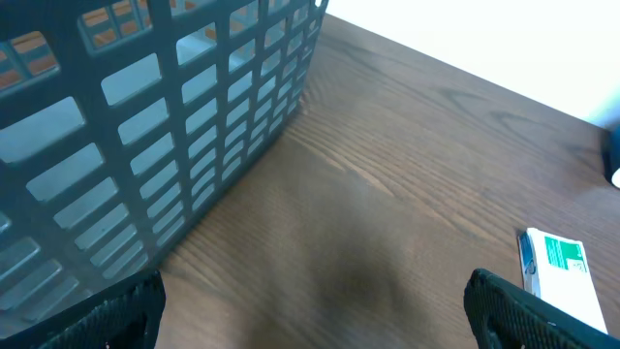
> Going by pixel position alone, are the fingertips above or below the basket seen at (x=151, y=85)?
below
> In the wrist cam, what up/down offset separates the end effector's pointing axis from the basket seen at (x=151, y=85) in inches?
up: 1.9 inches
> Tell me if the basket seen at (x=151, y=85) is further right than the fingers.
nope
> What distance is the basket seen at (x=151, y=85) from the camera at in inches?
approx. 5.2 inches
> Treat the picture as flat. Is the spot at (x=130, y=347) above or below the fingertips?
below
